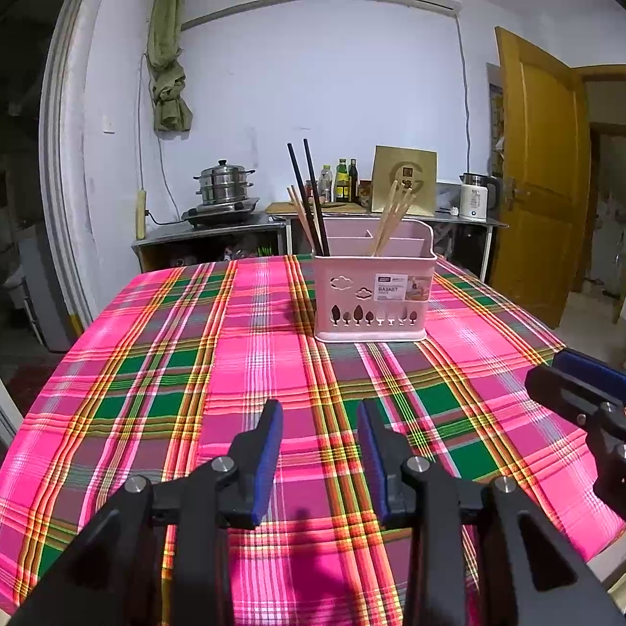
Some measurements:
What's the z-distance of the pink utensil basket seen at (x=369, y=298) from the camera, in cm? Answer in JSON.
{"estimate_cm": 34.1}
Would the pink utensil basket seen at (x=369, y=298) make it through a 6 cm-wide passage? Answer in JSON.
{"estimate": false}
